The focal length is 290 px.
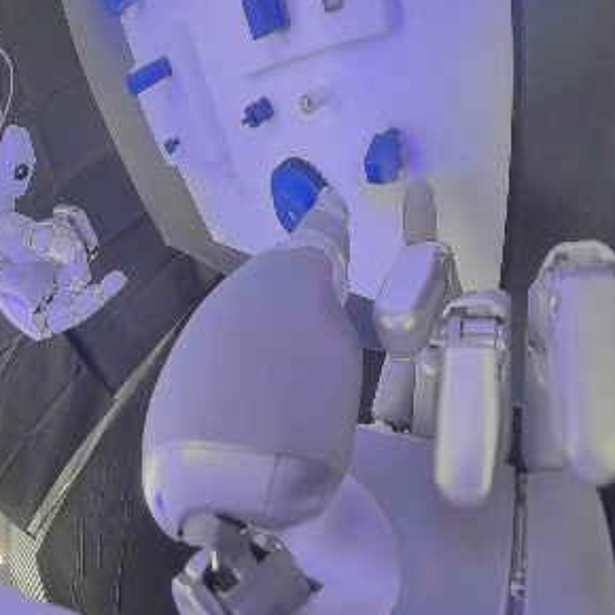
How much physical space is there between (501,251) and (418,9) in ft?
0.37

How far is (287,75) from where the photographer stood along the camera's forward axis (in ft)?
0.52

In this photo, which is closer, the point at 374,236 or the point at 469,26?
the point at 469,26

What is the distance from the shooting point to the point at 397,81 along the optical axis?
11.7 centimetres

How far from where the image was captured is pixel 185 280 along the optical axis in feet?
4.57

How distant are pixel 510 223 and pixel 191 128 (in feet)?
0.91

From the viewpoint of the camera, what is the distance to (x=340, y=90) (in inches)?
5.57

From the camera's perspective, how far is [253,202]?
28.8cm

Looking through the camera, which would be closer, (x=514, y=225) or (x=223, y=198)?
(x=514, y=225)

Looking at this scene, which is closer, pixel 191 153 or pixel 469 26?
pixel 469 26

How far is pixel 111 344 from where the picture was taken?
113.2 cm

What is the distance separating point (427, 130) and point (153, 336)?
145.9 centimetres

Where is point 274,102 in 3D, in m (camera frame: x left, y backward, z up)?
(0.027, -0.180, 0.113)

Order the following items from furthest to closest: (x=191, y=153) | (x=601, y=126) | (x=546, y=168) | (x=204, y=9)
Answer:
1. (x=191, y=153)
2. (x=204, y=9)
3. (x=546, y=168)
4. (x=601, y=126)

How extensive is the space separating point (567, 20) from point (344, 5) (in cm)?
9.6

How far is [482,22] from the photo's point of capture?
0.242 feet

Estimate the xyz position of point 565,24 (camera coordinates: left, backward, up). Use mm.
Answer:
(-93, -55, 84)

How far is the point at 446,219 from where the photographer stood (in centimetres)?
15.0

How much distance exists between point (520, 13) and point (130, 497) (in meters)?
1.17

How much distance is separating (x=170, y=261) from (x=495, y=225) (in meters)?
1.39

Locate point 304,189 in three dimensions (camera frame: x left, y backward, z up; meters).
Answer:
(0.003, -0.196, 0.066)

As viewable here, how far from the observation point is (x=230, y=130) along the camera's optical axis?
0.768ft

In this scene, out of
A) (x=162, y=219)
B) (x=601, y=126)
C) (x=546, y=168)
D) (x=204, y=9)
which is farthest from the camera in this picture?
(x=162, y=219)
